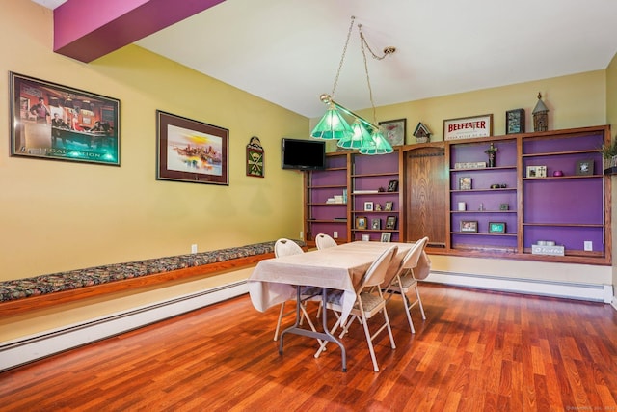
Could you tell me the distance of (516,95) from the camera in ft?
15.5

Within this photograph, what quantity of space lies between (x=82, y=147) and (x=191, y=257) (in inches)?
61.0

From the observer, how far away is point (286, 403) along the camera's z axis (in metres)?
1.99

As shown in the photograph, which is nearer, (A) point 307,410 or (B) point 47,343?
(A) point 307,410

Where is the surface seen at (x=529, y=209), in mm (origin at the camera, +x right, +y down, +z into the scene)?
(3075, 54, 4605)

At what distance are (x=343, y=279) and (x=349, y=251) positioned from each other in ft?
3.34

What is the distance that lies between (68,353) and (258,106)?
388cm

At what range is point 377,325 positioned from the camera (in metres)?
3.28

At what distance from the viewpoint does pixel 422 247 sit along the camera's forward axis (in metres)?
3.27

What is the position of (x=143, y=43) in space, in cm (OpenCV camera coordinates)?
(-171, -168, 344)

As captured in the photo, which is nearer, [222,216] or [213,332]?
[213,332]

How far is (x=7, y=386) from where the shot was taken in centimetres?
221

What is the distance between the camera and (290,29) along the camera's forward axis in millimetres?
3197

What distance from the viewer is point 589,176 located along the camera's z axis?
4148 mm

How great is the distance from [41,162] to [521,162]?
17.8 ft

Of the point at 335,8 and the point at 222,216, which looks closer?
the point at 335,8

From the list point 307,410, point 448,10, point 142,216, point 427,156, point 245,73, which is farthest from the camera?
point 427,156

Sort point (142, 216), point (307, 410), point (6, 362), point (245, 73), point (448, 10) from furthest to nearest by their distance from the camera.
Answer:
point (245, 73) → point (142, 216) → point (448, 10) → point (6, 362) → point (307, 410)

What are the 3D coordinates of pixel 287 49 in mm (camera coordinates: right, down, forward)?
(-227, -1707, 3621)

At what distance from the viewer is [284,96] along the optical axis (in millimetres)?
5160

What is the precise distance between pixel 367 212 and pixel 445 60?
2.68m

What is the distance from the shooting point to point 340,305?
8.34 feet

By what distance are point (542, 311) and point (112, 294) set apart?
4.53 m
